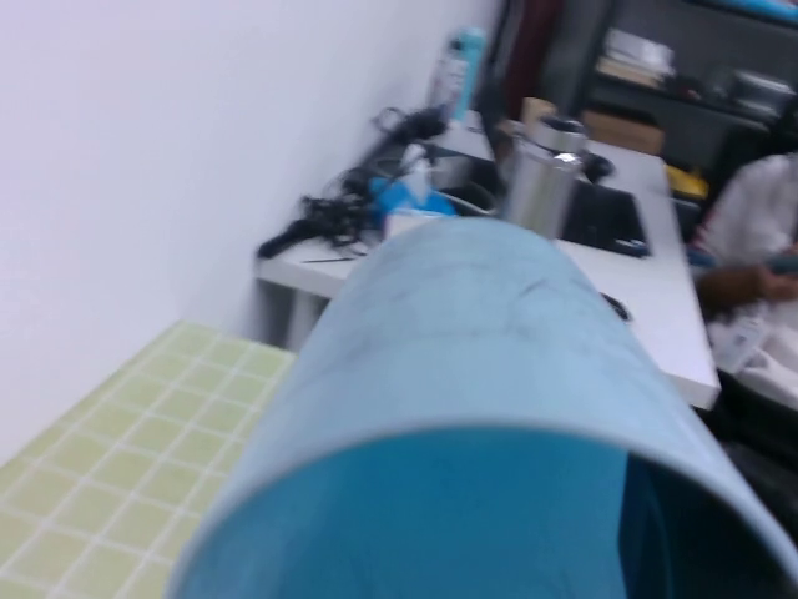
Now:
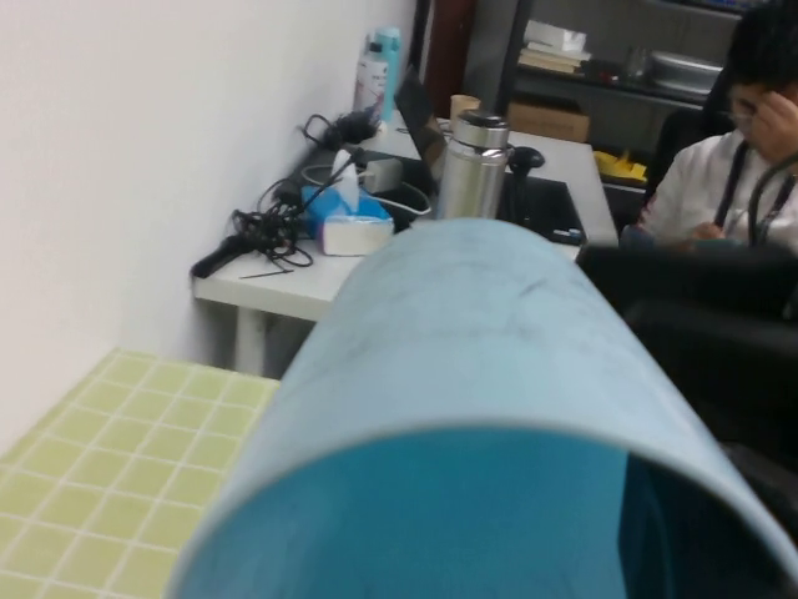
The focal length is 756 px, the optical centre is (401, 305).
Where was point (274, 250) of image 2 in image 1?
[339, 237]
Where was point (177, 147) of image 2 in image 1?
[255, 128]
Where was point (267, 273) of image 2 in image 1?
[329, 259]
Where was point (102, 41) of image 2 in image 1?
[194, 18]
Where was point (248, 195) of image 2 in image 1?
[318, 182]
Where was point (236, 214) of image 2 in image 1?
[304, 199]
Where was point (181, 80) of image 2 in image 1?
[265, 62]
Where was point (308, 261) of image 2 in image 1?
[370, 251]
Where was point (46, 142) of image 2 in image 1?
[133, 113]
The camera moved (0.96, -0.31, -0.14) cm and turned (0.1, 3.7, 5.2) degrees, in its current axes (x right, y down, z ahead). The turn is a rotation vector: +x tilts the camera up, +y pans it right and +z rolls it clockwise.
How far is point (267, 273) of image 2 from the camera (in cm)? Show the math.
Same point in image 1: (329, 259)
Lens distortion: small
Corrected for the turn = (329, 259) rotated by (-0.1, -3.7, -5.2) degrees = (276, 269)
Parallax in x = 276 − 267 = 9 px, too small to triangulate
Estimated depth ≈ 82.9 cm
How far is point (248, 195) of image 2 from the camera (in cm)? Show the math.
Same point in image 1: (318, 182)
Lens distortion: small
Corrected for the turn = (318, 182) rotated by (-0.1, -3.7, -5.2) degrees = (257, 192)
Parallax in x = 257 − 248 = 9 px, too small to triangulate
Estimated depth ≈ 89.5 cm
